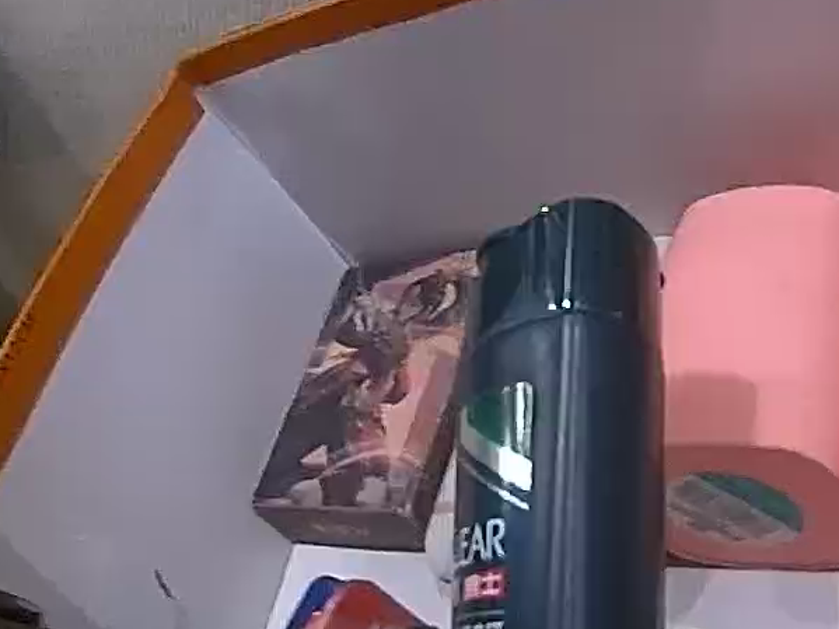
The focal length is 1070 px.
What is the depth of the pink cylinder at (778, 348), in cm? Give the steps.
Physical size ≈ 8.4 cm
Edges: (778, 185), (778, 566)
Apparent size = 566 − 185 = 381 px
Depth = focal length × physical size ÷ apparent size = 1070 × 8.4 ÷ 381 = 23.6 cm
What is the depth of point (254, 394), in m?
0.298
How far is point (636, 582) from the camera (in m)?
0.134
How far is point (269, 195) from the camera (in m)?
0.306
